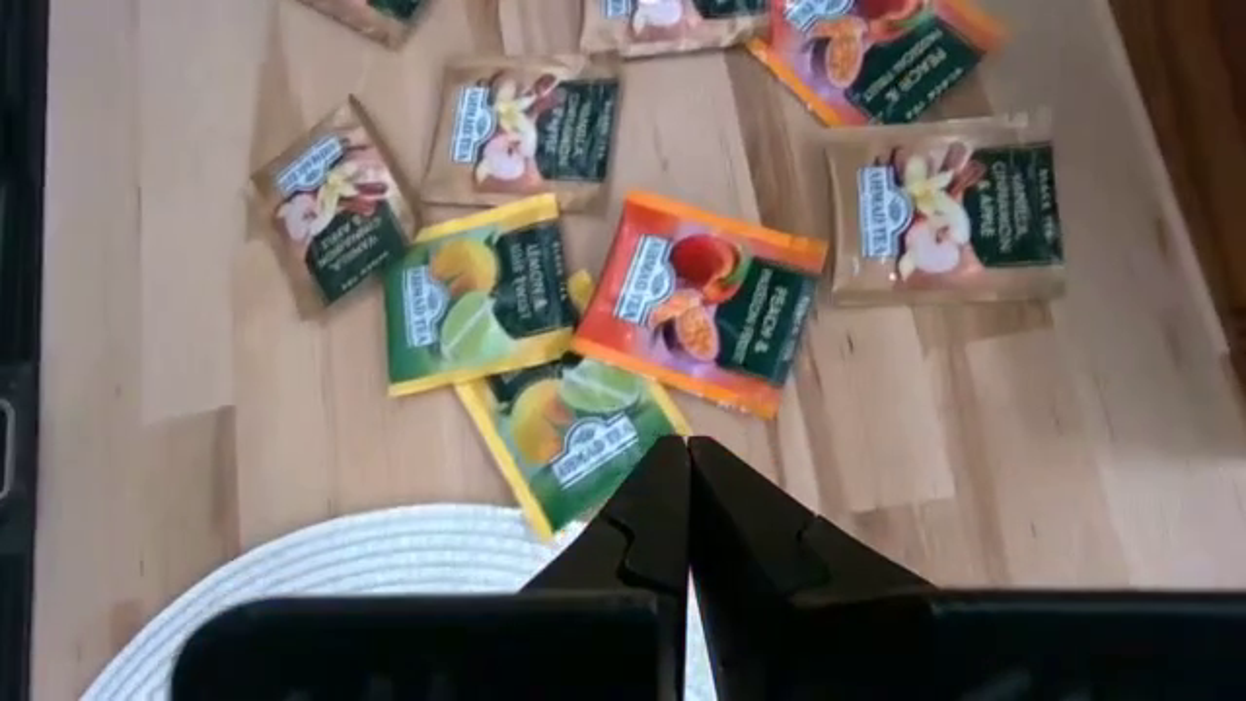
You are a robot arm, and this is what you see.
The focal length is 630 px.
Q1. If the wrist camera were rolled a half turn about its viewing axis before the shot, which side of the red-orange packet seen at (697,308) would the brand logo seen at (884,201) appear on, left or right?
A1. left

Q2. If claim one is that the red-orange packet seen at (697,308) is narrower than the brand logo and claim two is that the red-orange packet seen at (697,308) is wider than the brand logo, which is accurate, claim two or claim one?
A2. claim two

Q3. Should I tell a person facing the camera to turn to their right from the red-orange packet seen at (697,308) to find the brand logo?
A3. no

